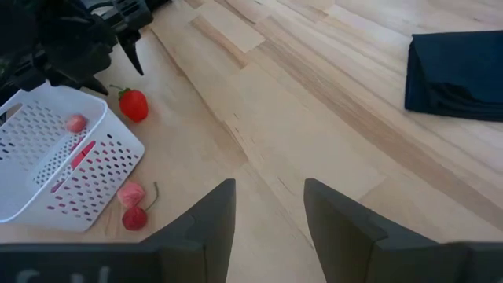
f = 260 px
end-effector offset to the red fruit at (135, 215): left by 13.6 centimeters; down by 11.7 centimeters; forward by 13.7 centimeters
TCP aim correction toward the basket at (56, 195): left by 21.0 centimeters; down by 8.7 centimeters
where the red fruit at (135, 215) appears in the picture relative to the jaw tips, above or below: below
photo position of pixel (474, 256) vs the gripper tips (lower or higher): lower
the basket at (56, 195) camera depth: 26.1 centimeters
